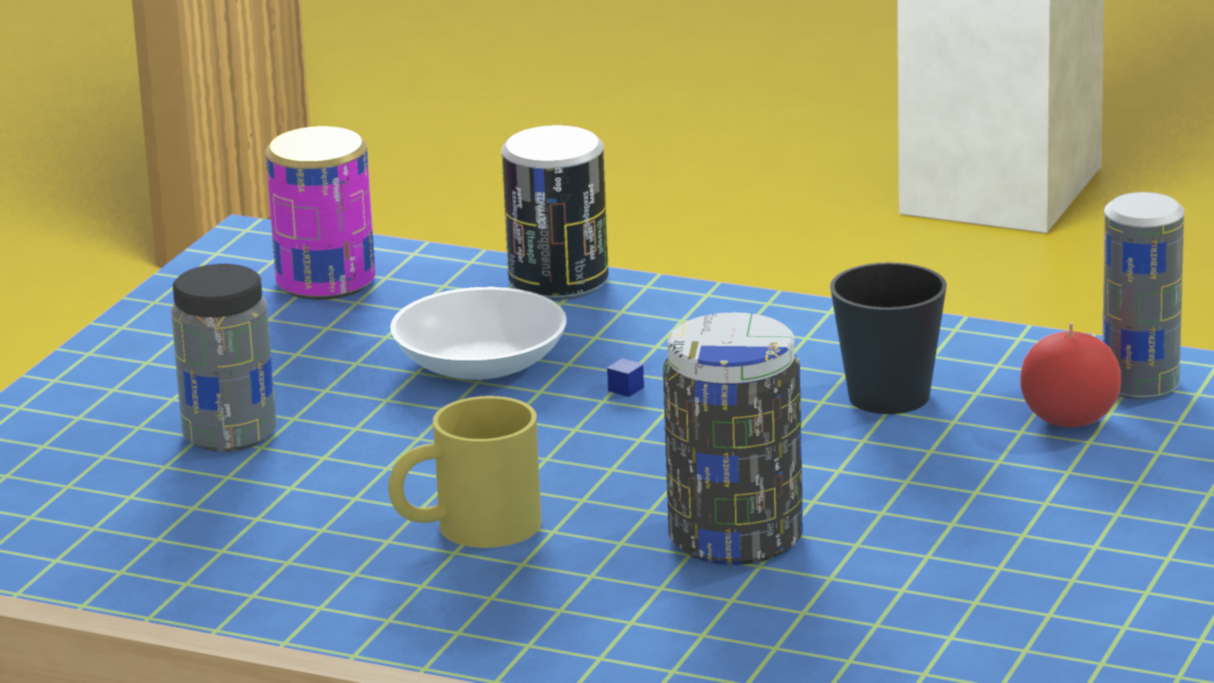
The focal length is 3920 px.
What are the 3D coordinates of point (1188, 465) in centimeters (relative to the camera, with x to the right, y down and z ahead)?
(38.2, 8.2, 257.6)

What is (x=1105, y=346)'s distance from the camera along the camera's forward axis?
2620 mm

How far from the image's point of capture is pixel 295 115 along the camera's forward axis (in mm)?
5423

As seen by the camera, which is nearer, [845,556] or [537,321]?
[845,556]

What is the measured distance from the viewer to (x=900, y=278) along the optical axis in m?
2.688

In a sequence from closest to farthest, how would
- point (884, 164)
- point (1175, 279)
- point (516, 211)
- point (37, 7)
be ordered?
point (1175, 279) < point (516, 211) < point (884, 164) < point (37, 7)

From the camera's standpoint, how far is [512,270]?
286.6cm

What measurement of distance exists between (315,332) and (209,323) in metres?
0.224

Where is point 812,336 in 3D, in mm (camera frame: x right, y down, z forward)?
(146, -3, 2784)

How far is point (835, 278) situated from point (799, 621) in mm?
344

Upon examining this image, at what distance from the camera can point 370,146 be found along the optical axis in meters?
5.629

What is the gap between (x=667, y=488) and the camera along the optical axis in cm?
248.7

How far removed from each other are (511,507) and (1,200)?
3.112 meters

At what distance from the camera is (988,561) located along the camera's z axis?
8.088 ft

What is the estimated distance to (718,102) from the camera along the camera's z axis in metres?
5.738

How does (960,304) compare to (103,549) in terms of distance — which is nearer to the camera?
(103,549)

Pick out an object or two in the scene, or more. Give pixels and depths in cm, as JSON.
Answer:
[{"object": "can", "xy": [321, 212], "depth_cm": 284.2}, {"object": "jar", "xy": [733, 439], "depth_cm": 243.0}]

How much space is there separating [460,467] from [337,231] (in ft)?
1.344
